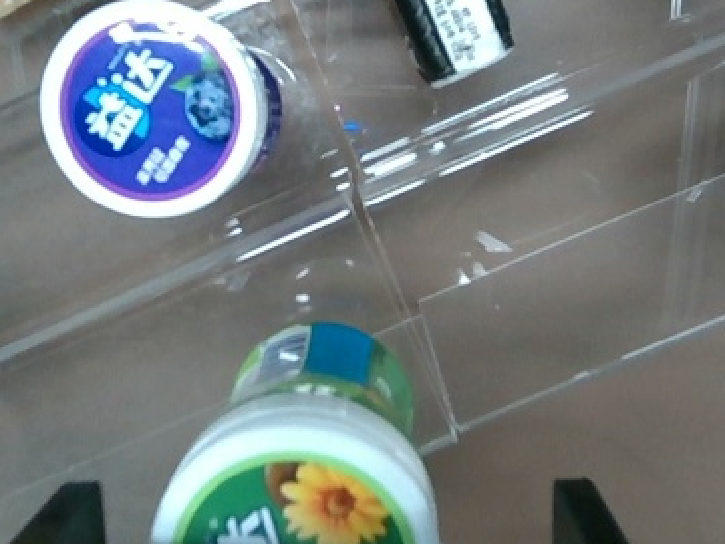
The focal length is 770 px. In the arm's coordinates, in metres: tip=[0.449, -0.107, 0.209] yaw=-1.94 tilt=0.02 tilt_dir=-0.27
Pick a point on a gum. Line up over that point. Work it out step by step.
Gum: pixel (298, 541)
Spot straight below the gripper: (336, 488)
Error right in the picture ≈ -0.006 m
Error up in the picture ≈ -0.002 m
Picture right, in the arm's axes = (cos(yaw), sin(yaw)) = (cos(-1.94), sin(-1.94)) = (-0.361, -0.933)
Picture up, in the arm's axes = (-sin(yaw), cos(yaw)) = (0.933, -0.361)
Move = error right × picture right + error up × picture up = -0.006 × (-0.361, -0.933) + (-0.002) × (0.933, -0.361) = (0.000, 0.006) m
New position = tip + move = (0.449, -0.107) + (0.000, 0.006) = (0.449, -0.101) m
Length of the move = √(0.000² + 0.006²) = 0.006 m
Already lined up (within 0.02 m)? 0.006 < 0.02, so yes
